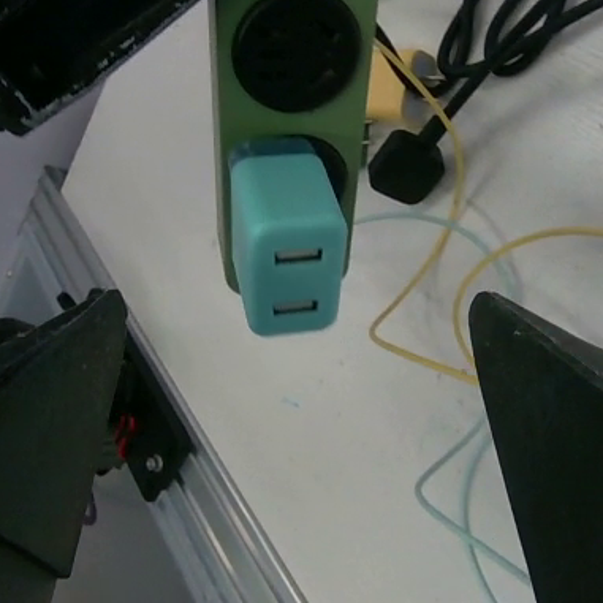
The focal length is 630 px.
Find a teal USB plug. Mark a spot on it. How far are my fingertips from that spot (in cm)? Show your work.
Where the fingertips would meet: pixel (296, 308), depth ≈ 14.9 cm
Teal USB plug: pixel (287, 247), depth ≈ 15.4 cm
Forward = object depth − fingertip depth = 15.4 − 14.9 = 0.5 cm
Right of the fingertips ≈ -0.2 cm
Down from the fingertips ≈ -1.4 cm
Distance = √(forward² + right² + down²) = √(0.5² + (-0.2)² + (-1.4)²) = 1.5 cm
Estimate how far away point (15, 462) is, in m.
0.092
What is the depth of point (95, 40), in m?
0.154
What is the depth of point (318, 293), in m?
0.165
